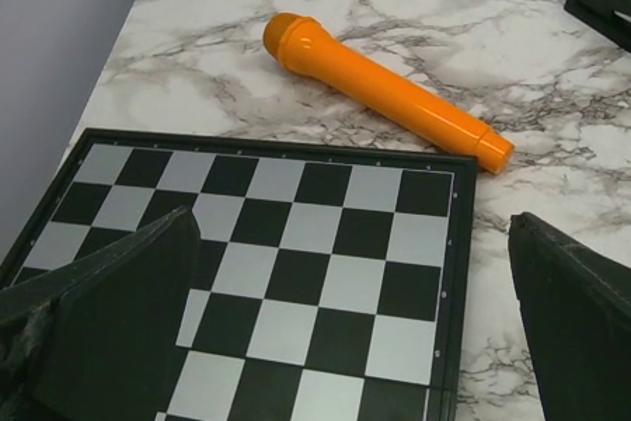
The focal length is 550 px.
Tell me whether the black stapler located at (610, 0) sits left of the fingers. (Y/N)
N

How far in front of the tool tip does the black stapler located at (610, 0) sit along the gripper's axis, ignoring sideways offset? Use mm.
307

